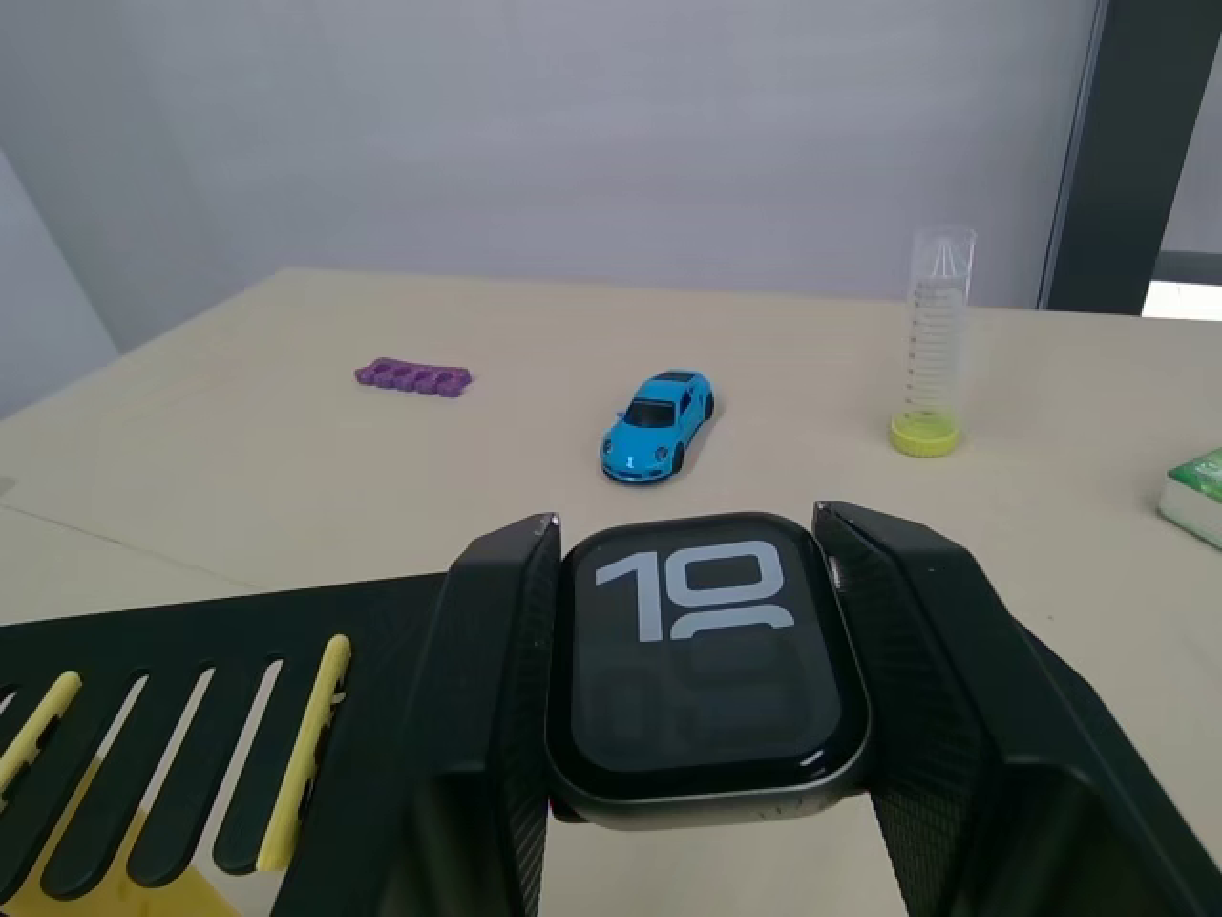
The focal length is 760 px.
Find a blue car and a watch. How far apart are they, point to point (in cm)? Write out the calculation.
Blue car: at (652, 438), depth ≈ 42.2 cm
Watch: at (711, 705), depth ≈ 7.5 cm
Gap across the image ≈ 3.7 cm
Depth gap = 42.2 - 7.5 = 34.7 cm
Straight-line distance = sqrt(gap across the image^2 + depth gap^2) = sqrt(3.7^2 + 34.7^2) = 34.9 cm
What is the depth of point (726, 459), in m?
0.432
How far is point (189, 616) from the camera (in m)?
0.104
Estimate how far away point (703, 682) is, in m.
0.077
